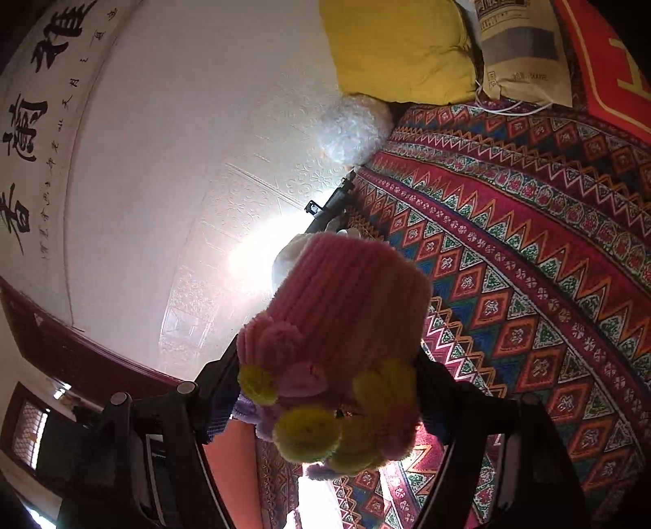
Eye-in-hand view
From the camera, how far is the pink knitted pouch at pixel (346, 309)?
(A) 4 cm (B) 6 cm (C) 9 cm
C

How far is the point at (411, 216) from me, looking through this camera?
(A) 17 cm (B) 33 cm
B

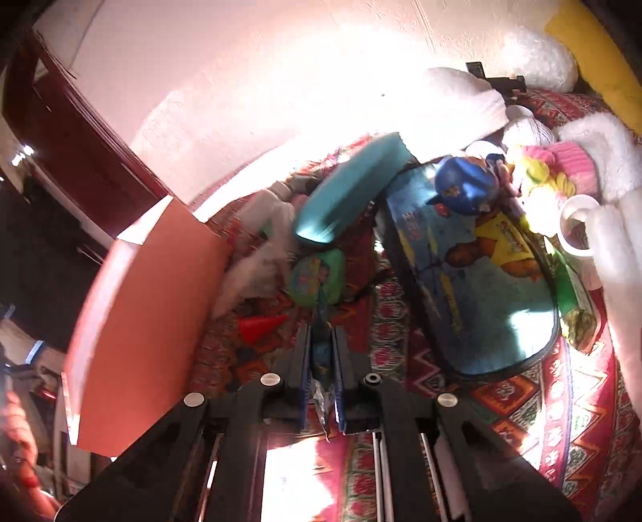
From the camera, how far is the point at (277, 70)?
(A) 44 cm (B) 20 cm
A

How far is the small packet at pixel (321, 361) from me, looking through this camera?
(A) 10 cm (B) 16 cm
A

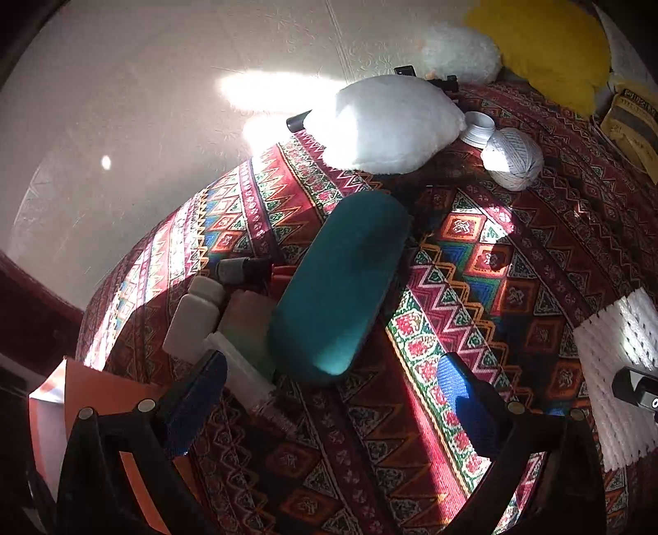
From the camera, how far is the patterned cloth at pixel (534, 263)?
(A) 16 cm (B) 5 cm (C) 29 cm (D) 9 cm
A

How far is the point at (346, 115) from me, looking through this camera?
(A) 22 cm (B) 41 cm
A

